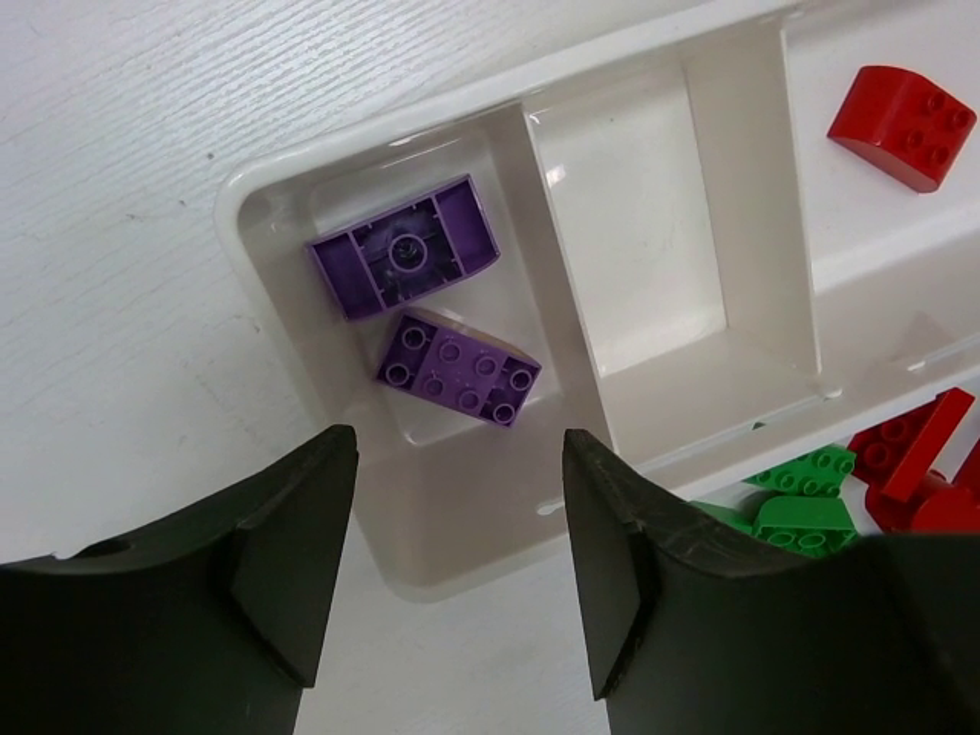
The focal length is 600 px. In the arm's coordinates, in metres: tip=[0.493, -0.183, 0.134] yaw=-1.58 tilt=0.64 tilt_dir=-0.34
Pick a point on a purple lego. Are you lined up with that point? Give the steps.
Purple lego: at (431, 244)
Where the gripper would land if lowered straight down: (411, 349)
Gap right in the picture ≈ 0.006 m
Gap up in the picture ≈ 0.042 m
Picture right, in the arm's axes = (cos(yaw), sin(yaw)) = (cos(-1.58), sin(-1.58)) = (-0.009, -1.000)
Picture up, in the arm's axes = (-sin(yaw), cos(yaw)) = (1.000, -0.009)
Move = gap right · picture right + gap up · picture up = 0.006 · (-0.009, -1.000) + 0.042 · (1.000, -0.009) = (0.042, -0.006) m
Target = tip + move = (0.493, -0.183) + (0.042, -0.006) = (0.535, -0.189) m
Length of the move = √(0.042² + (-0.006)²) = 0.042 m
Lined up (within 0.02 m)? 0.042 ≥ 0.02, so no
